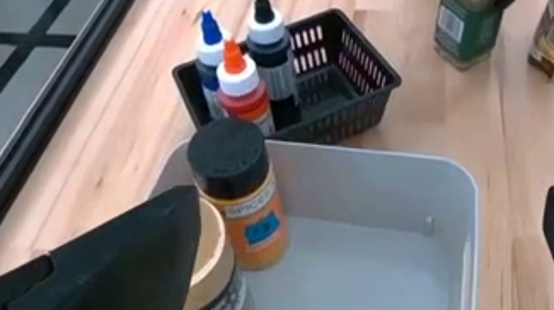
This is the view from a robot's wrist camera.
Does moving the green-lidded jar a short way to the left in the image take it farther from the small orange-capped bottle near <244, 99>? no
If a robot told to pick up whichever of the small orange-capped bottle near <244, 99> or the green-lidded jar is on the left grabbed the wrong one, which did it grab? the green-lidded jar
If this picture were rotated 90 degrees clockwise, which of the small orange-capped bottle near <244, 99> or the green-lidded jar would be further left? the small orange-capped bottle
